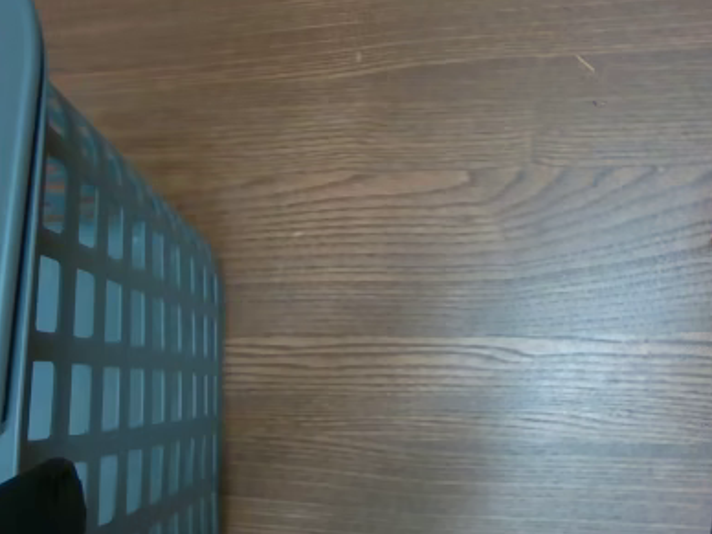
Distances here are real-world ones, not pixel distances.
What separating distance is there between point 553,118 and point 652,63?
0.09 m

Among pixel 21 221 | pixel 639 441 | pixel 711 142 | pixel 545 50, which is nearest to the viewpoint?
pixel 21 221

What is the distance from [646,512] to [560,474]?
5.9cm

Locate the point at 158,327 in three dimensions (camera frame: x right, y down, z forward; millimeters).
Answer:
(-101, 31, 312)

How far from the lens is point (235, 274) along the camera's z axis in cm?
45.9

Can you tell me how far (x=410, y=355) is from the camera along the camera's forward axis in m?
0.42

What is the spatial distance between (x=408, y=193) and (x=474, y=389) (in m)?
0.15

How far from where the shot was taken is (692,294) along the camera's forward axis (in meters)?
0.40

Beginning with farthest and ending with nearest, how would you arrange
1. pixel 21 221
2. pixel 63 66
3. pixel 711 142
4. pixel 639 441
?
pixel 63 66 → pixel 711 142 → pixel 639 441 → pixel 21 221

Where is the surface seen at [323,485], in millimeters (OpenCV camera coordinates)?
(-22, 153, 415)

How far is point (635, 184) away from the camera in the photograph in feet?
1.37

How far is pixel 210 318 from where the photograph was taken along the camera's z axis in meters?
0.41

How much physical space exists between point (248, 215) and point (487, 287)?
0.19 metres

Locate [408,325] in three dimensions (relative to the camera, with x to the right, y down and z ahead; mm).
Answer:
(38, 42, 427)

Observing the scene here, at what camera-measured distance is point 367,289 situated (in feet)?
1.44

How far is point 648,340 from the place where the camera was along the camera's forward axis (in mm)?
394

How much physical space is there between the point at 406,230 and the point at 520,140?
10.8 centimetres

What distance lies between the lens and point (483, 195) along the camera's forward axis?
1.430 ft

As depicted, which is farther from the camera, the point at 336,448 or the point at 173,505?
the point at 336,448

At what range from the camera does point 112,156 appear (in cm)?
27.9

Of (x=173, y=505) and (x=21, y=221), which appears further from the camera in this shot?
(x=173, y=505)

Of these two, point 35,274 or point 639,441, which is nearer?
point 35,274

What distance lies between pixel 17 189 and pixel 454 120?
0.34 m
